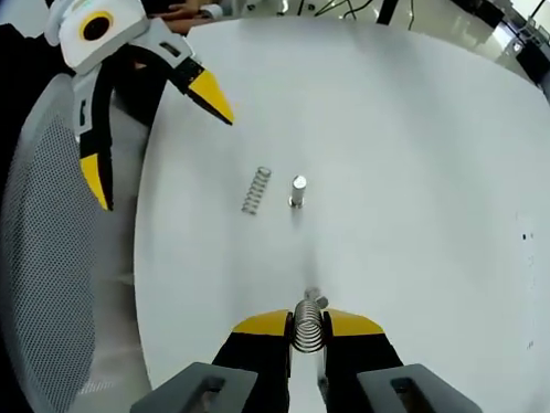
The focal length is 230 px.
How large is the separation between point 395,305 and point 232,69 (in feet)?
1.30

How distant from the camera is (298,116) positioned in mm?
286

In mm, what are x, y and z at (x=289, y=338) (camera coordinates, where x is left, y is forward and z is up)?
(-5, 91, -57)

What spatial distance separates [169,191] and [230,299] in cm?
14.4

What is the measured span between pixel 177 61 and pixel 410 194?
28.4cm

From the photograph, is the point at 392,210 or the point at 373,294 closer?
the point at 373,294

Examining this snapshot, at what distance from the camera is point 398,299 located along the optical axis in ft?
0.71

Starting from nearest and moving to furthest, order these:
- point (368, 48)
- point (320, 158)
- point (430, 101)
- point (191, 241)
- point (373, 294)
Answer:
point (373, 294), point (191, 241), point (320, 158), point (430, 101), point (368, 48)

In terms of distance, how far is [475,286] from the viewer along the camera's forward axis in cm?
21.0

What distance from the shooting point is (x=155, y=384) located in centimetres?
19.5

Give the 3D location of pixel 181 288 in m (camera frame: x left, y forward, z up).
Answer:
(0.103, 0.230, -0.088)

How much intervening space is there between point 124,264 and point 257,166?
210 mm

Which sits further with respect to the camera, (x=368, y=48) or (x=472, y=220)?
(x=368, y=48)

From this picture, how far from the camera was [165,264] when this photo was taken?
0.24 m

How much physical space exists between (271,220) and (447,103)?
360 millimetres

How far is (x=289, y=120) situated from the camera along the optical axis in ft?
0.93

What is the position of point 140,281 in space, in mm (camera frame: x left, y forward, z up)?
(159, 233, -85)

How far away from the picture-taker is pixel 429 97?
0.975 ft

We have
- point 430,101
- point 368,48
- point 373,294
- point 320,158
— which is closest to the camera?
point 373,294

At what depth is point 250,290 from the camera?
0.748 feet

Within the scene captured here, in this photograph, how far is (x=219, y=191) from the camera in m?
0.26

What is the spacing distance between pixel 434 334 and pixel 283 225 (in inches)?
8.88

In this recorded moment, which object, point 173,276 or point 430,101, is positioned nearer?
point 173,276
